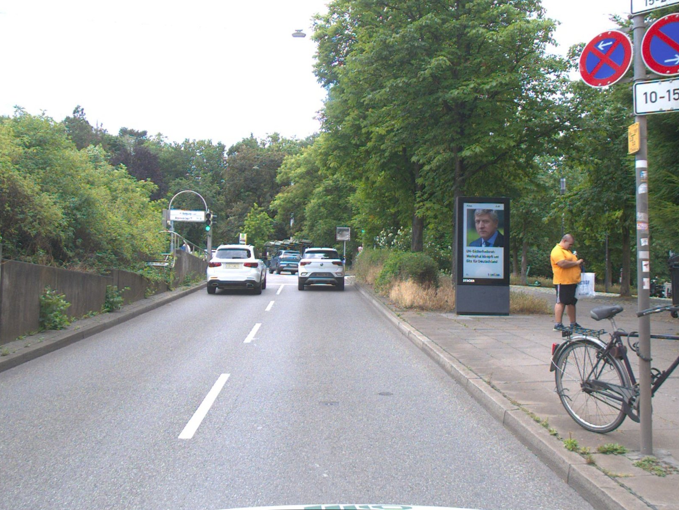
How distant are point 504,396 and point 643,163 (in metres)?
4.21

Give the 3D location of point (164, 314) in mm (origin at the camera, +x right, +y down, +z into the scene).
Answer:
(-4219, 1366, 16426)

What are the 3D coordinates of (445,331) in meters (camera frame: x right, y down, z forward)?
(1.92, 1.31, 12.41)

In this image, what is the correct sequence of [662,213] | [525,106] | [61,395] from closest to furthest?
[61,395]
[662,213]
[525,106]

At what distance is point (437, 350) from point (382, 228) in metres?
23.1

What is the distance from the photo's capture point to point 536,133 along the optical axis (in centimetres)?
1751

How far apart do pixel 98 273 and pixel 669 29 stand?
1257 cm

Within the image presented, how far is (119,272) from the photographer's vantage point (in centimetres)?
1583

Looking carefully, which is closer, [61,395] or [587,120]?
[61,395]

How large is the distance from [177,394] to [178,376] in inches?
37.3

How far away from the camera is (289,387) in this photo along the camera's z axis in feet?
26.2

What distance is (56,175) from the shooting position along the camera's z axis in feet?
44.2

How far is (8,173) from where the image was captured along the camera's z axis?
35.3 feet

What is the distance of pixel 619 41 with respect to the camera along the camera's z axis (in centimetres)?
515

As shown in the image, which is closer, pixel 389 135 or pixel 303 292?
pixel 389 135

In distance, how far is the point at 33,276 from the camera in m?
10.7

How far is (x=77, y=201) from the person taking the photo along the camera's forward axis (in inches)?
542

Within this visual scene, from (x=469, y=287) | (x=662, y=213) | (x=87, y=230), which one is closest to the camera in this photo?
(x=662, y=213)

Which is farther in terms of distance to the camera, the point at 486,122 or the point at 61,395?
the point at 486,122

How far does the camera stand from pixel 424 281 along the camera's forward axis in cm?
1744

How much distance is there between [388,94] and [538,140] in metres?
3.86

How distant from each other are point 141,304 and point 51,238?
4.14m

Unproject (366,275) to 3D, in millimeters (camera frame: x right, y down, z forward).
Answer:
(1105, 805, 28585)
